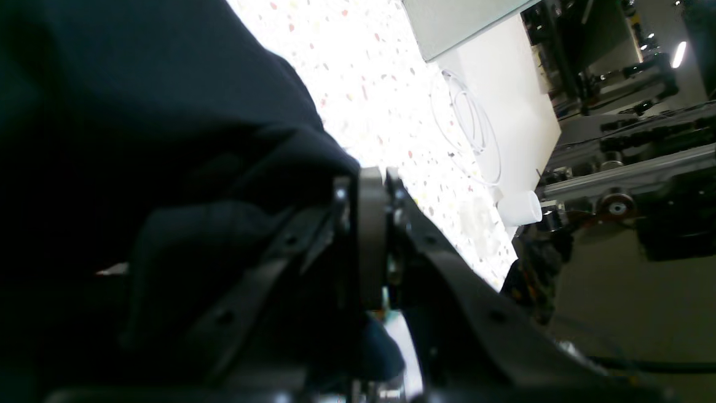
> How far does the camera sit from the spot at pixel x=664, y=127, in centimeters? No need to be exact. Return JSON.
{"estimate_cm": 122}
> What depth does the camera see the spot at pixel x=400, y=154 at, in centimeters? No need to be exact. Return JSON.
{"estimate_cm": 45}
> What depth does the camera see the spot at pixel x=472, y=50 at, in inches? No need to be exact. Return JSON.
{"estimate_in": 31}
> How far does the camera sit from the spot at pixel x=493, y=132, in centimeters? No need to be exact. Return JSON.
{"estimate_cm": 76}
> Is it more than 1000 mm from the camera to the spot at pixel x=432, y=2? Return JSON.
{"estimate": false}
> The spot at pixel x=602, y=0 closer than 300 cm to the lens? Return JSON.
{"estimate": true}
